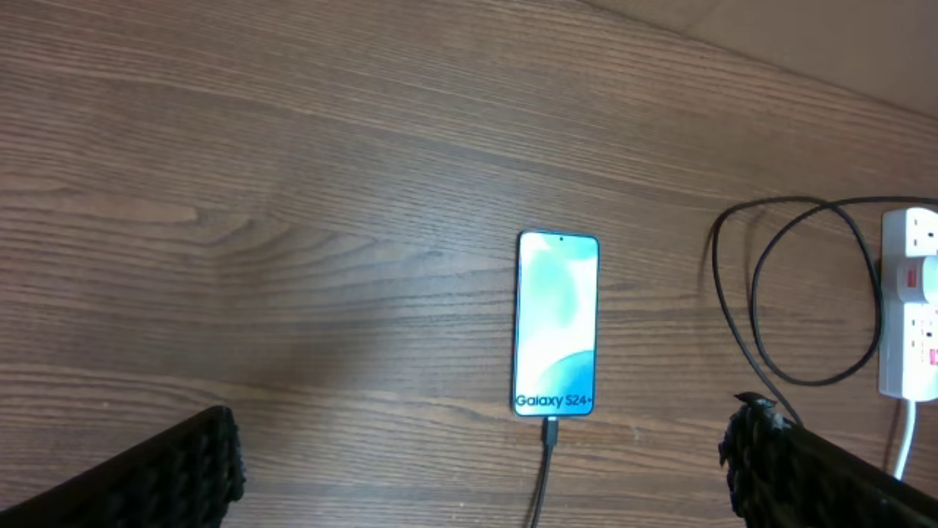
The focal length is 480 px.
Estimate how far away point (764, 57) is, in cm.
49.1
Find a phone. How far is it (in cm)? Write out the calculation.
Location: (559, 255)
Edge pixels: (553, 415), (559, 233)
Span in the image = √((559 − 553)² + (415 − 233)²) = 182 px
Real span ≈ 15.6 cm
Depth = focal length × real span / span in the image = 480 × 15.6 / 182 = 41.1 cm
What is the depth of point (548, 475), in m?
0.411
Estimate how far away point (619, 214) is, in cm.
44.4
